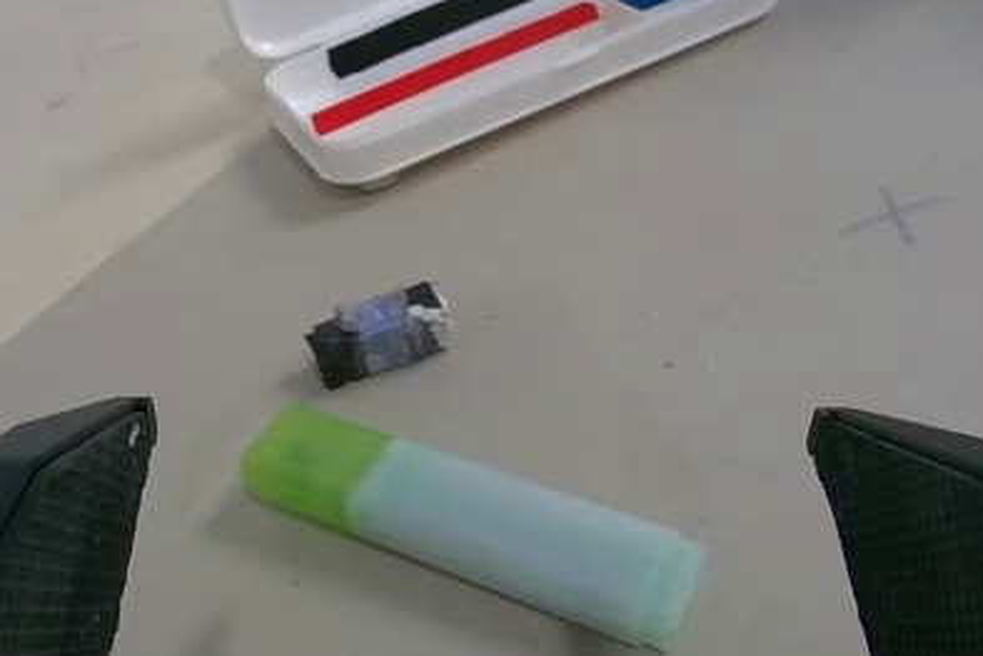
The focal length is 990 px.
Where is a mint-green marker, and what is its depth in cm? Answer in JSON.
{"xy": [587, 564], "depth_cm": 18.6}
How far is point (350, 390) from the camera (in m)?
0.248
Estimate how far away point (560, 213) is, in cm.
28.5
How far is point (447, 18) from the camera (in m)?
0.365
